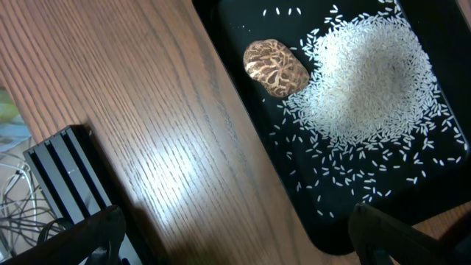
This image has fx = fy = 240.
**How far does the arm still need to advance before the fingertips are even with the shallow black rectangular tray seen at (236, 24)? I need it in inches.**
7.5 inches from the fingertips.

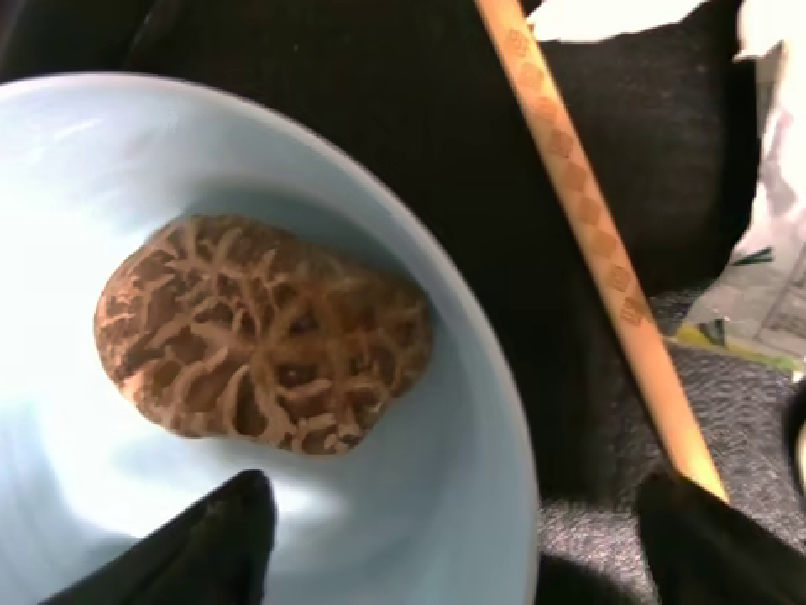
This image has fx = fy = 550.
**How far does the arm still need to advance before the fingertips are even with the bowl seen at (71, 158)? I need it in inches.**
0.8 inches from the fingertips.

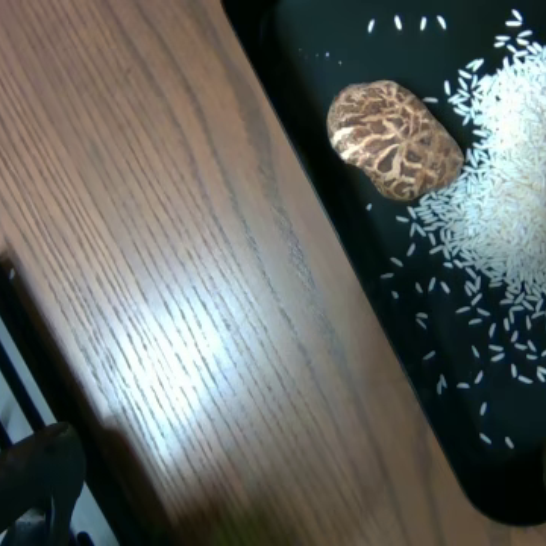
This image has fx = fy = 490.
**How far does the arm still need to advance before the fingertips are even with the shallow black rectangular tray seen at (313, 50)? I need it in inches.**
7.5 inches from the fingertips.

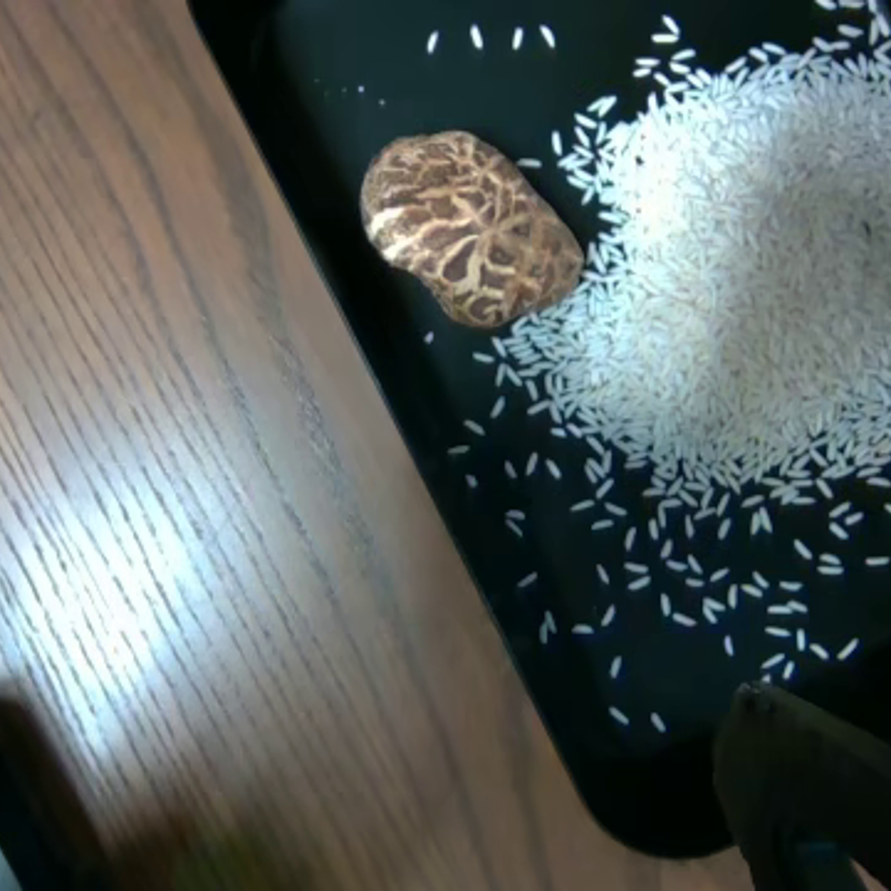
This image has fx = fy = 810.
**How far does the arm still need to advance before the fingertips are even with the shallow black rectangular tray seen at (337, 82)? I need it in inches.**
7.5 inches from the fingertips.

